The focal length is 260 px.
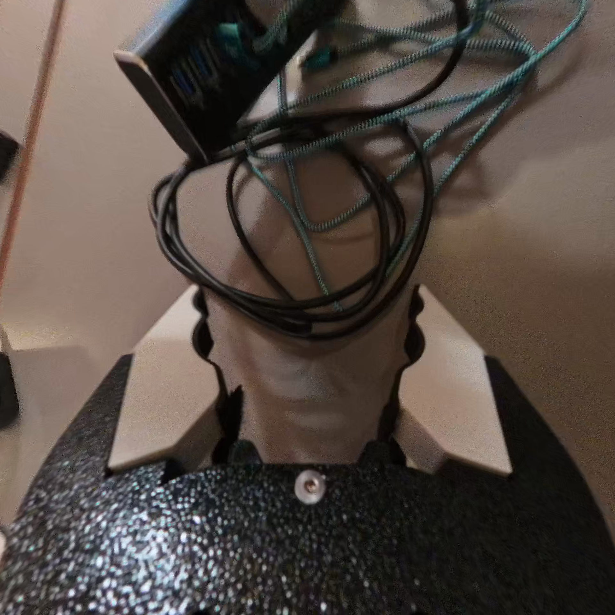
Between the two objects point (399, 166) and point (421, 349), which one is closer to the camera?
point (421, 349)

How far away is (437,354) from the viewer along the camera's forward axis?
0.09m

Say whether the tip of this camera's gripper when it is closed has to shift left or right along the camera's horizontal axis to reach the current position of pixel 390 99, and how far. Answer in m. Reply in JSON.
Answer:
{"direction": "right", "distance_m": 0.053}

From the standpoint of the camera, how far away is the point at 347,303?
0.16 m

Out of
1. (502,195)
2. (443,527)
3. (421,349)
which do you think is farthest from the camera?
(502,195)

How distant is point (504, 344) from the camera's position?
13.1cm

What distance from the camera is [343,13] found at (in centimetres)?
18.3

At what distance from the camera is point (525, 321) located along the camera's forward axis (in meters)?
0.13

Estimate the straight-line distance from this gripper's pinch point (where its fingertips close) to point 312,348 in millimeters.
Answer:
43

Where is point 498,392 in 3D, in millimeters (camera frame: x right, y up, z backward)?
(54, -24, -73)

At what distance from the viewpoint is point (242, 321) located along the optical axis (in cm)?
18.3

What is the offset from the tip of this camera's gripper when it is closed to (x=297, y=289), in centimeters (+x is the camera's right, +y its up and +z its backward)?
(-0.7, -0.3, -2.0)

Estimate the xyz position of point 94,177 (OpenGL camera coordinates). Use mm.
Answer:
(-210, 128, -255)

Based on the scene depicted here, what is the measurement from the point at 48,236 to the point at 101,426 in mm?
319

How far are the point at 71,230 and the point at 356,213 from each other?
28.4 centimetres

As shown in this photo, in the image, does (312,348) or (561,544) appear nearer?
(561,544)

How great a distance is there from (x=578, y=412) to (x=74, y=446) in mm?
188

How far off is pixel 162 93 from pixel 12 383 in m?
0.32

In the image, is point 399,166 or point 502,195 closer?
point 502,195

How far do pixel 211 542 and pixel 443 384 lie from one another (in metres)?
0.07

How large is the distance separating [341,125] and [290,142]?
0.04 m

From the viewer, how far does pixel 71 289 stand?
248mm

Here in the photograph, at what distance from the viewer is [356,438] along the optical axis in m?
0.15

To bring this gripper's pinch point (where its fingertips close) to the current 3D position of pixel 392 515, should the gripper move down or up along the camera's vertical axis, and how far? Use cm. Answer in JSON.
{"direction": "down", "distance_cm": 5.2}

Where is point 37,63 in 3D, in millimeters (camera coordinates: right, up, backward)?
(-328, 297, -314)

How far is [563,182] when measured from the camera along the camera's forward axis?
13.1 cm

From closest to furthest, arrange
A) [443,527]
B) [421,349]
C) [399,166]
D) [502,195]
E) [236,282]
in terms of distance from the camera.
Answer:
[443,527] → [421,349] → [502,195] → [399,166] → [236,282]
